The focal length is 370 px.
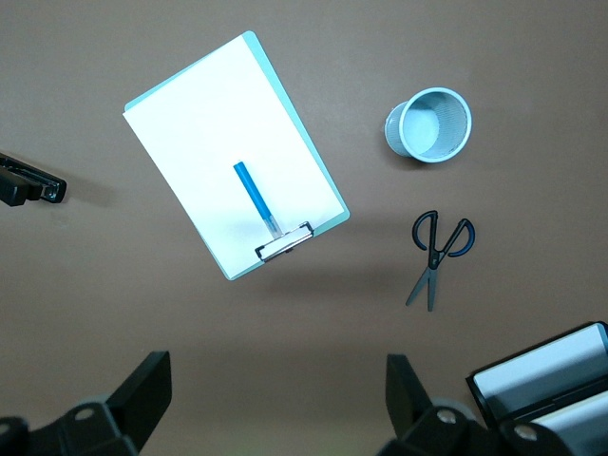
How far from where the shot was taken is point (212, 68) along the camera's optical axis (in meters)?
0.531

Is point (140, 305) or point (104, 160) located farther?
point (140, 305)

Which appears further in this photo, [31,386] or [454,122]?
[31,386]

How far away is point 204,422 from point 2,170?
0.506 m

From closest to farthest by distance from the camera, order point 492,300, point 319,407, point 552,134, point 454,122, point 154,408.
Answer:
1. point 154,408
2. point 454,122
3. point 552,134
4. point 492,300
5. point 319,407

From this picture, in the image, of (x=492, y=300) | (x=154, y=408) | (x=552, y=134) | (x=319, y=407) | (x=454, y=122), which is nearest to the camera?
(x=154, y=408)

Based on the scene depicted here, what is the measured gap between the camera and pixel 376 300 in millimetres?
598

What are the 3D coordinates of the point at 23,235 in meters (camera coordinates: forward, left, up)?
(0.581, 0.452, -0.009)

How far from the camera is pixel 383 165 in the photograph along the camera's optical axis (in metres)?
0.557

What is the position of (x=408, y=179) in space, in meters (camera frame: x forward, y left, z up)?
(0.560, -0.157, 0.077)

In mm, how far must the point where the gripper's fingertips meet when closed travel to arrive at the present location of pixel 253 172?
427

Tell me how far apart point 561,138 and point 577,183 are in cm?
7.5

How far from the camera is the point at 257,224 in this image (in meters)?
0.574

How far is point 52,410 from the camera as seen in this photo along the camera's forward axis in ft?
2.104

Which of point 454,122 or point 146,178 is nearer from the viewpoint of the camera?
point 454,122

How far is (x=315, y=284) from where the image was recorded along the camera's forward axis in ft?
1.947

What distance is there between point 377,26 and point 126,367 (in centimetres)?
67.4

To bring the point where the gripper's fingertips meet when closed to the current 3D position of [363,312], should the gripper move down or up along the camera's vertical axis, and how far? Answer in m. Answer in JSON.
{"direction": "down", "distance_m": 0.075}

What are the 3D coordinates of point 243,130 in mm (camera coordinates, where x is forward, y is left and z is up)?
(547, 93, 148)

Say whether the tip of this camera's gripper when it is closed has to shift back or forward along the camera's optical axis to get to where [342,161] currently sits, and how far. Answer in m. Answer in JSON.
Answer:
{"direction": "forward", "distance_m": 0.392}

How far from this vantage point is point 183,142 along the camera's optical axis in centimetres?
55.1

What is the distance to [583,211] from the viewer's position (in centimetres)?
56.7

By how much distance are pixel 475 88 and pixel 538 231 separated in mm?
243

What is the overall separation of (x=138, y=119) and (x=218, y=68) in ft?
0.467

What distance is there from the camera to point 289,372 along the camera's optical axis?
625 mm

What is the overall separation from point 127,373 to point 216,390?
0.154m

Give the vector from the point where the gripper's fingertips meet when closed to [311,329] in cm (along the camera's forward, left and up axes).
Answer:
(44.5, -1.9, -10.5)
